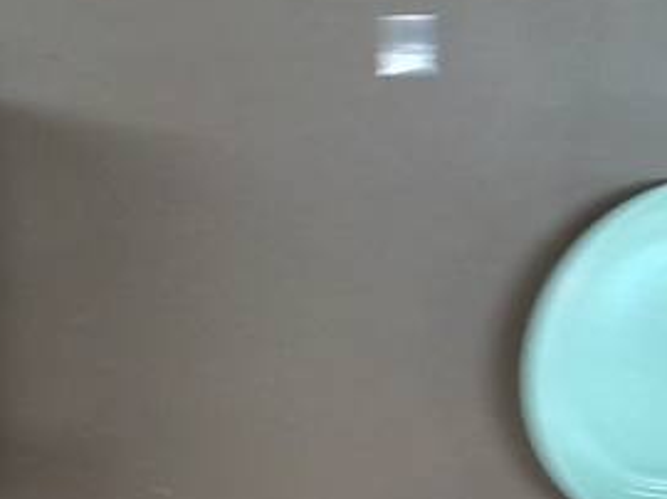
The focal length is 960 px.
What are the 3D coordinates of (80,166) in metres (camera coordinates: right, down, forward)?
(-0.128, -0.041, 0.482)

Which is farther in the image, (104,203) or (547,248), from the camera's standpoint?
(547,248)

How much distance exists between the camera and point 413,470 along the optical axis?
20.68 inches

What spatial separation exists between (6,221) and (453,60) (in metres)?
0.241

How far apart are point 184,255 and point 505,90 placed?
0.185m

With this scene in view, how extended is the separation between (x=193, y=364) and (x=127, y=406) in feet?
0.138

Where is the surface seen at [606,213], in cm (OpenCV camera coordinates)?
(14.3, -1.7, 52.7)

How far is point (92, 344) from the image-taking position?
0.491 metres

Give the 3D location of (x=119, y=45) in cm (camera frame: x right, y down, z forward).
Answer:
(-10.6, -10.0, 48.0)

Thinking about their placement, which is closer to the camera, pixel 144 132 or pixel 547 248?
pixel 144 132

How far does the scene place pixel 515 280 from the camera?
523 mm

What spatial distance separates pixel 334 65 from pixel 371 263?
0.102 meters

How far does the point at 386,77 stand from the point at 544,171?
0.318 feet

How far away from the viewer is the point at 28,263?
0.482 metres

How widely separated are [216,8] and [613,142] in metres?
0.216

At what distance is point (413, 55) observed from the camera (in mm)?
503

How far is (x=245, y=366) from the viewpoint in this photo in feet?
1.658

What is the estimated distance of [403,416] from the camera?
1.710 feet

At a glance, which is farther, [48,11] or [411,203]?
[411,203]

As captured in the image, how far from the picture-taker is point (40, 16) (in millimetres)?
473

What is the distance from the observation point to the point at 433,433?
0.525 m
